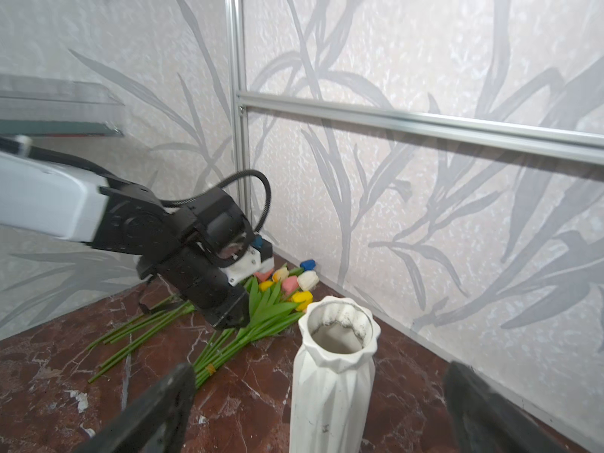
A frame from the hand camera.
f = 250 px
Q1. Say the depth of the surface at 21,54. Give it in cm. Digits only.
A1. 45.9

Q2. Work out how far the surface at 453,60 is from the camera's viewpoint. Give it in cm. Digits only.
A2. 38.2

Q3. Camera distance of the surface at 241,250? Give it in cm. Digits only.
A3. 39.1

Q4. Give the depth of the surface at 89,215 relative to the camera. Give it in cm. Digits only.
A4. 24.9

Q5. What's the depth of the surface at 47,377 in this frame? Give it in cm. Digits only.
A5. 43.2

Q6. Find the real distance, not the image one, between the surface at 316,225 and the surface at 453,60. Give it in cm. Digits only.
A6. 43.0

Q7. In this picture, how far from the camera is the surface at 316,225? Give it in cm. Digits only.
A7. 68.3

